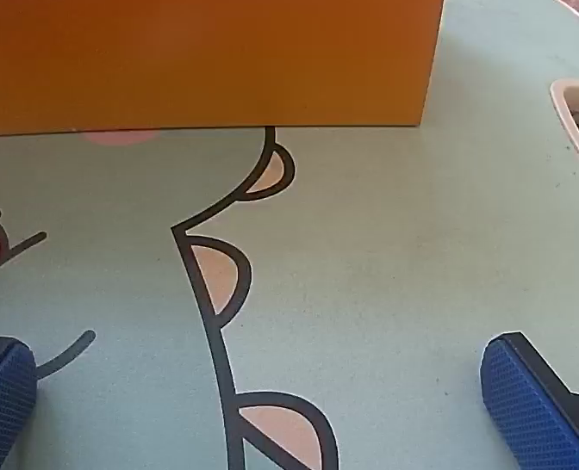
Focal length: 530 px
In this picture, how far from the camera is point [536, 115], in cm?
19.2 cm
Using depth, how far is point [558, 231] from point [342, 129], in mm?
81 mm
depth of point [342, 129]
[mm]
182 mm
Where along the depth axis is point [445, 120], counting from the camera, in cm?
18.7 cm
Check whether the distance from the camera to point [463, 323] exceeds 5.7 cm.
Yes
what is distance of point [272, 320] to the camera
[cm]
12.9 cm
